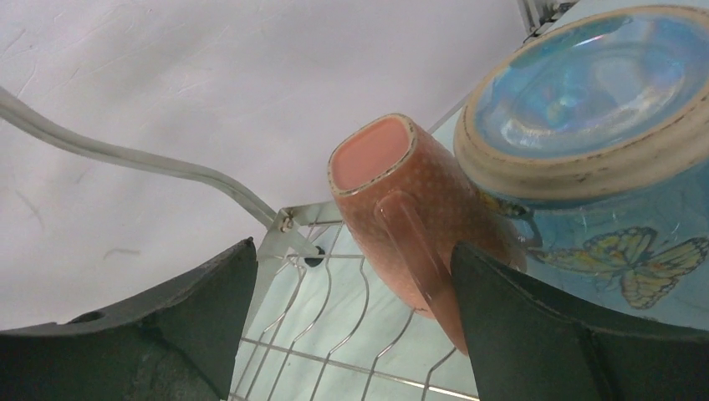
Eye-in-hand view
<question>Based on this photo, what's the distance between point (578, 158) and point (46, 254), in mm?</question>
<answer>496 mm</answer>
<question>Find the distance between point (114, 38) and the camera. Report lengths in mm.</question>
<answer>333 mm</answer>
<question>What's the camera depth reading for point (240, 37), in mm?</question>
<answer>376 mm</answer>
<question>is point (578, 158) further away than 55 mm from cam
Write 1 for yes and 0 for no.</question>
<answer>1</answer>
